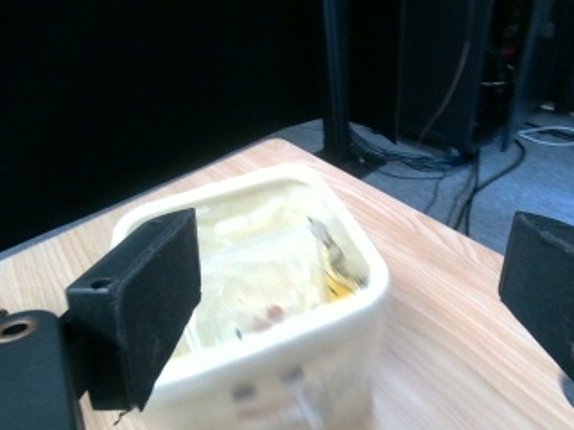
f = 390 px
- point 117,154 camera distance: 125.5 cm
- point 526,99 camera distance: 142.3 cm
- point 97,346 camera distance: 6.8 cm
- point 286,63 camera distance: 143.6 cm
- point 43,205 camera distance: 120.5 cm
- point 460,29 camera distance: 120.1 cm
